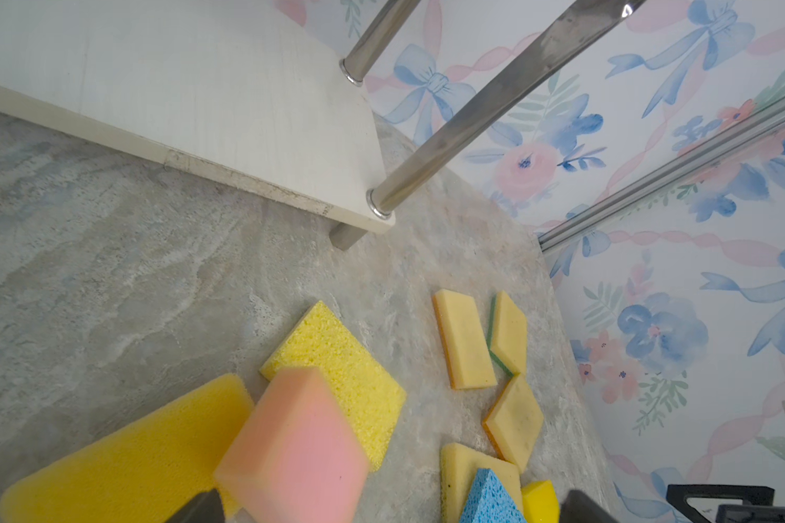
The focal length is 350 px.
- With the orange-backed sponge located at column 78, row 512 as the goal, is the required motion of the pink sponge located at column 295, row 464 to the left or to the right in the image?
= left
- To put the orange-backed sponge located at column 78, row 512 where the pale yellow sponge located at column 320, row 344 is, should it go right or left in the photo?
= right
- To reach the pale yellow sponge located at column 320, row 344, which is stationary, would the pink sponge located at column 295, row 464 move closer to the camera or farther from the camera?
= farther
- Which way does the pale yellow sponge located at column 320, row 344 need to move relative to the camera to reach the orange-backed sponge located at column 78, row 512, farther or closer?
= closer
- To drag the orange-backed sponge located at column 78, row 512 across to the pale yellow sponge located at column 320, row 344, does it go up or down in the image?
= up
